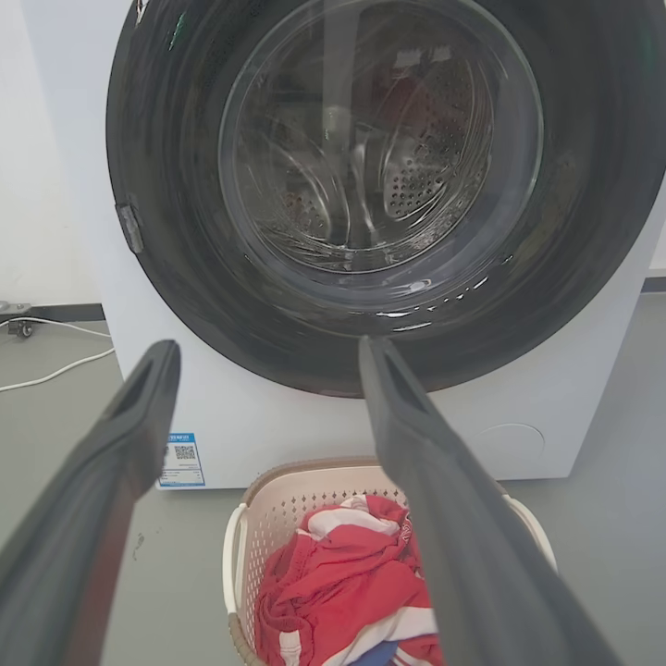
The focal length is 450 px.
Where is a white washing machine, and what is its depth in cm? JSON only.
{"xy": [362, 167], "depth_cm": 47.8}
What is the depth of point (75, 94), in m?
0.399
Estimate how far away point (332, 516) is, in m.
0.533
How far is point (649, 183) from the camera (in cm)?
38.5
